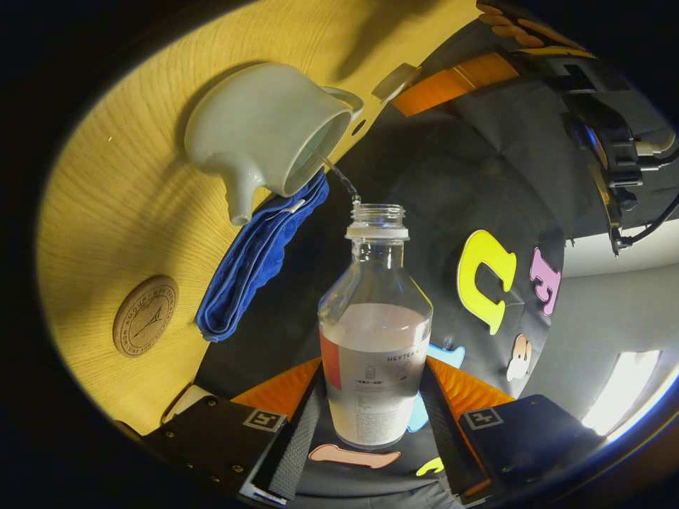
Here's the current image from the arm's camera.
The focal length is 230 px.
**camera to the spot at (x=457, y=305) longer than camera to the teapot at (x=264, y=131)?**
yes

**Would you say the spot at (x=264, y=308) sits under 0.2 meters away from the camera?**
no

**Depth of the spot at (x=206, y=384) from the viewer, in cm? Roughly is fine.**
That's 36 centimeters.

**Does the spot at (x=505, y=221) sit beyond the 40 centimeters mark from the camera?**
yes

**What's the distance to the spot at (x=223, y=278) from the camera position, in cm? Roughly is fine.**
24 centimeters.

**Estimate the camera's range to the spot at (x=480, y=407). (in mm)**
The camera is 60 millimeters from the spot at (x=480, y=407).

